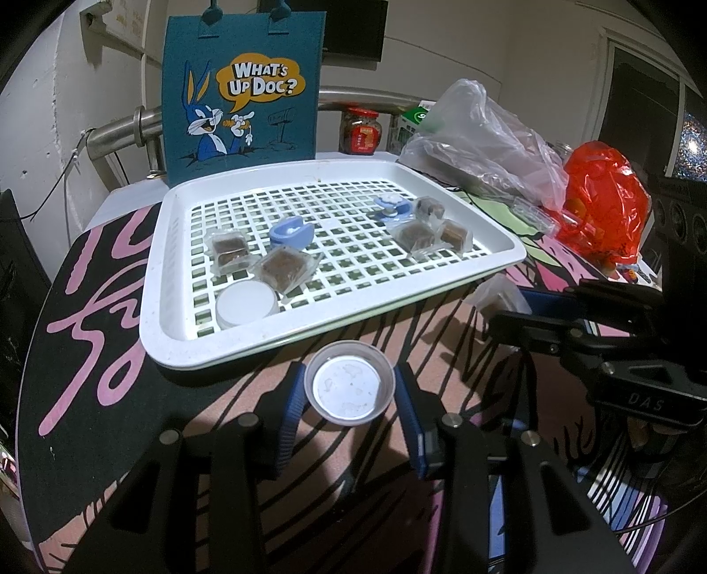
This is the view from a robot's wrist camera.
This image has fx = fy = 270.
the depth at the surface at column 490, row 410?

About 13.5 cm

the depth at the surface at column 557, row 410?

About 13.3 cm

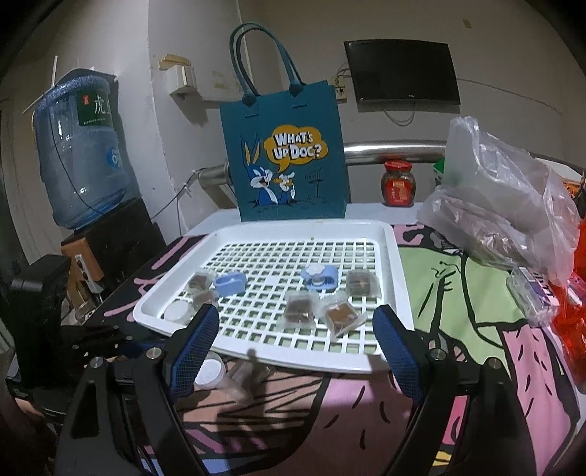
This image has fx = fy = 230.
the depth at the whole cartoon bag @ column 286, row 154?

About 46.6 cm

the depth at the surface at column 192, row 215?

About 60.9 cm

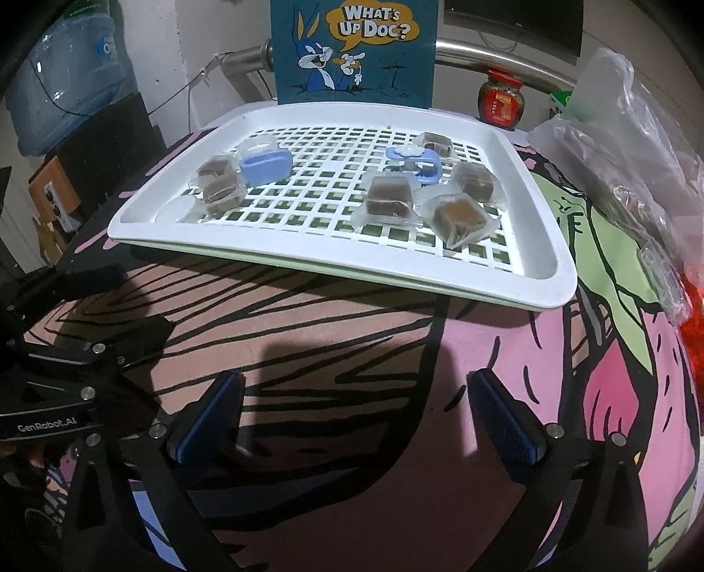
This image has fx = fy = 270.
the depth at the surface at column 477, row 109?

About 38.7 cm

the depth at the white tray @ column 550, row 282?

About 10.0 cm

